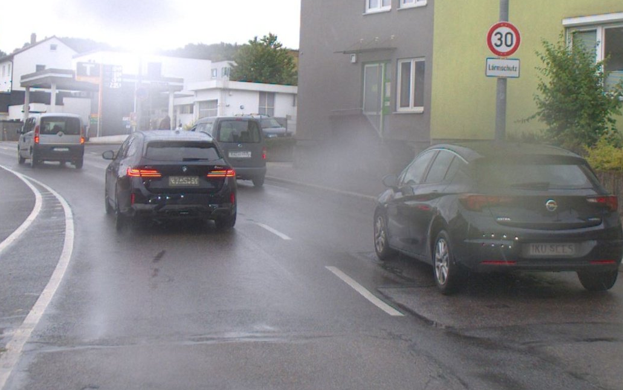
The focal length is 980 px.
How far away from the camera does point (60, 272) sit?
10.9 metres

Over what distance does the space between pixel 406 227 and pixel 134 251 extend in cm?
409

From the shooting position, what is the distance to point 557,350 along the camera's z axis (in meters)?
8.87

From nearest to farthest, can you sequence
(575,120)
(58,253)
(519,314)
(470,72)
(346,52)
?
(519,314)
(58,253)
(575,120)
(470,72)
(346,52)

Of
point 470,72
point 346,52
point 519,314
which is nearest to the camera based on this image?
point 519,314

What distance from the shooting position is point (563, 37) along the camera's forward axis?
75.3ft

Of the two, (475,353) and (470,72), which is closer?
(475,353)

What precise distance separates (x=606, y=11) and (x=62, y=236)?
13587 millimetres

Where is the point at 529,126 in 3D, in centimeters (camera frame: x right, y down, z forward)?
(531, -160, 2377)

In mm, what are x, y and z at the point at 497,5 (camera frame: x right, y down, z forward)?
(4712, -4593, 24615)

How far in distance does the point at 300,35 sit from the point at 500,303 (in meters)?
27.8

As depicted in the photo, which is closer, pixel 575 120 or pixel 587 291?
pixel 587 291

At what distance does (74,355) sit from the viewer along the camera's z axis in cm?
710

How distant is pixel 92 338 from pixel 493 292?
360 cm

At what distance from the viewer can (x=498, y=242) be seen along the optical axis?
8.92 meters

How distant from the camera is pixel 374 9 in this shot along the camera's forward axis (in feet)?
107

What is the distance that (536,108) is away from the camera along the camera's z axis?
77.4 feet

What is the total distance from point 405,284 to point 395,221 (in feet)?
6.30

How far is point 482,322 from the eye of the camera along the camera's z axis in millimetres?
8649

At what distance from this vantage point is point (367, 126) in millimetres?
30286

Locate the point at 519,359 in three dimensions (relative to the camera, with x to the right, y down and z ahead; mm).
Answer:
(1860, 1391, 8850)

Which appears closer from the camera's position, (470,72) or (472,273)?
(472,273)

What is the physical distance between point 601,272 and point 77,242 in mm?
7632
